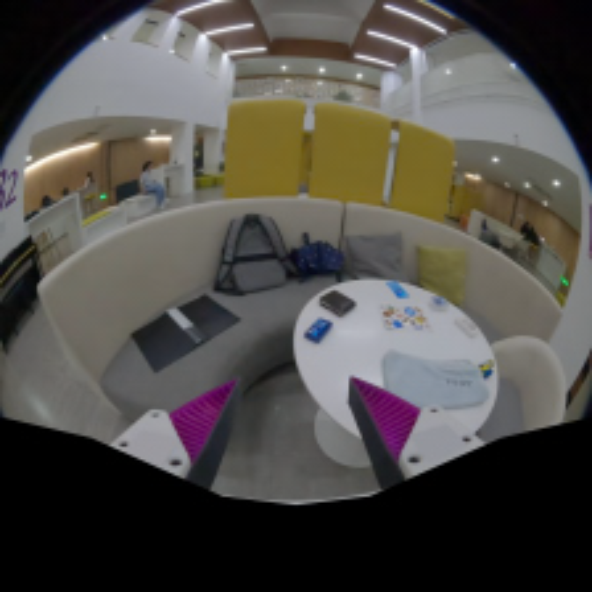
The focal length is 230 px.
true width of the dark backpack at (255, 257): 39 cm
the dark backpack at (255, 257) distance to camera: 134 cm
